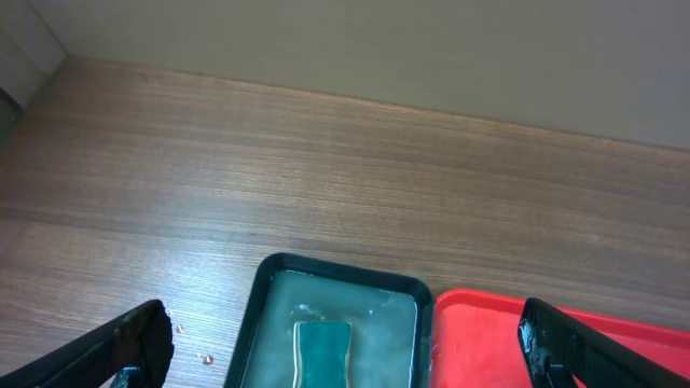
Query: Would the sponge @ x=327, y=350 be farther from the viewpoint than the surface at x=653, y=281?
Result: no
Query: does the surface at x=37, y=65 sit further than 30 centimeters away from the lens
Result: yes
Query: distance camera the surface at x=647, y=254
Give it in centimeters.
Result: ~43.5 centimeters
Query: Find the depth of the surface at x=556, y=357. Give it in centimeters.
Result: ~7.9 centimeters
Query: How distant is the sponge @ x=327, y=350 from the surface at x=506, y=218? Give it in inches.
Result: ~11.0 inches
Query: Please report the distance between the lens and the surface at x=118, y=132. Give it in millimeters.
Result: ~498 millimeters
